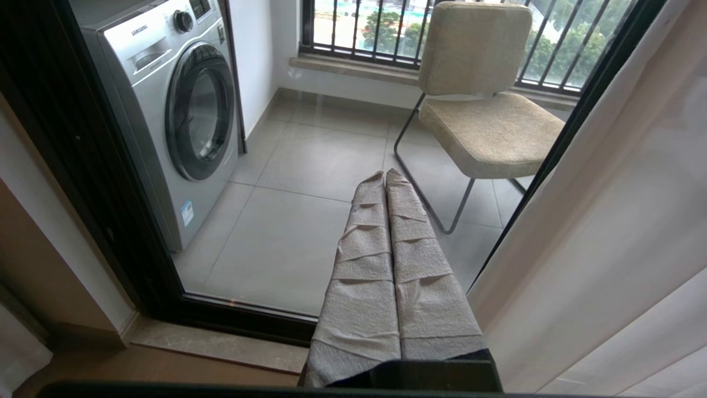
Is the spot at pixel <141, 145> further away from the camera than the spot at pixel <58, 220>? -> Yep
If you measured from the camera, would the balcony door at <156, 284> or the spot at pixel <598, 179> be closer? -> It's the spot at pixel <598, 179>.
Let me know the depth of the spot at pixel <341, 104>. -> That's 208.5 cm.
